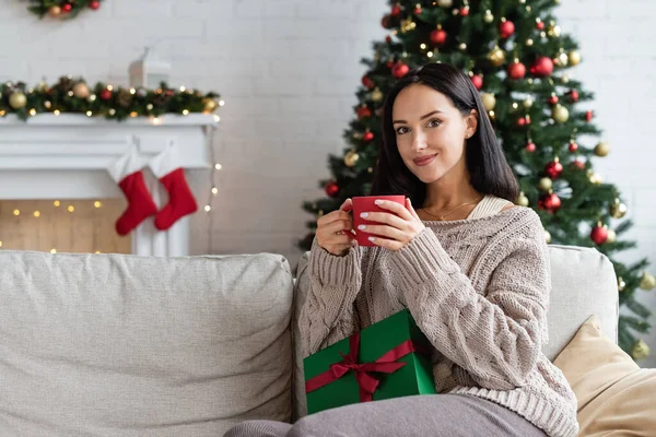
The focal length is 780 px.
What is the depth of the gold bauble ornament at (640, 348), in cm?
296.9
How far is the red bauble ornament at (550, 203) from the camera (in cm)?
276.6
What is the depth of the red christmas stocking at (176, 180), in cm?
325.6
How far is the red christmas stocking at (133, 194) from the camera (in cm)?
322.9
